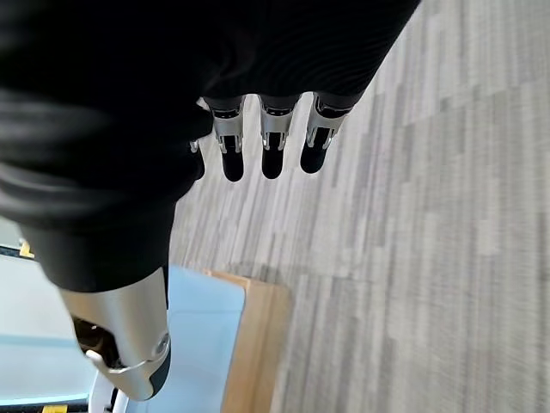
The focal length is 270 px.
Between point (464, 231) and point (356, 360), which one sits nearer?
point (464, 231)

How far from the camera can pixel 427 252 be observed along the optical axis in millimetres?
536

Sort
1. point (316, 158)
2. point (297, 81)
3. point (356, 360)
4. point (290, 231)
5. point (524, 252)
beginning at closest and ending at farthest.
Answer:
point (297, 81) → point (316, 158) → point (524, 252) → point (356, 360) → point (290, 231)

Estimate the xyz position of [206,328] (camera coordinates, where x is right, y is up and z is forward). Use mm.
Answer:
(-133, -261, 654)

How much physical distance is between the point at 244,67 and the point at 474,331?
567mm

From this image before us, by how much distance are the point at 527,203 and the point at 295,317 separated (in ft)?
1.799

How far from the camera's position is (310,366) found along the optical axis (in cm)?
66.7

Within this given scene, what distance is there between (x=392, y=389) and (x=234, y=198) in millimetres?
889

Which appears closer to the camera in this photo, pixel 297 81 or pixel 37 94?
pixel 37 94

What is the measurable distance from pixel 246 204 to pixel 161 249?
1.053 metres

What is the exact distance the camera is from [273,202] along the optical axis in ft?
3.209

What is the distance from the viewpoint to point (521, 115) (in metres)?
0.476

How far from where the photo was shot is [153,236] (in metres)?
0.064

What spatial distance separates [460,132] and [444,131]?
31mm

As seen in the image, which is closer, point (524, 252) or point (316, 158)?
point (316, 158)

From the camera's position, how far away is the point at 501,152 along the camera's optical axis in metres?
0.486

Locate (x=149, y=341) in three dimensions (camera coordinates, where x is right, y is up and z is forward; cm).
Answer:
(-3.2, -3.4, 7.6)

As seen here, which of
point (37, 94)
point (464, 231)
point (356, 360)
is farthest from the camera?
point (356, 360)

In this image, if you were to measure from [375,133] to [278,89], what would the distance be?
0.727 metres

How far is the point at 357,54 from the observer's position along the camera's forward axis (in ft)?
0.238

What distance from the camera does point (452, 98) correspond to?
0.584 m

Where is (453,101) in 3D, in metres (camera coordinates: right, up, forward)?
(0.408, 0.251, 0.580)

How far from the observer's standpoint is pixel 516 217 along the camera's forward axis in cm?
44.6
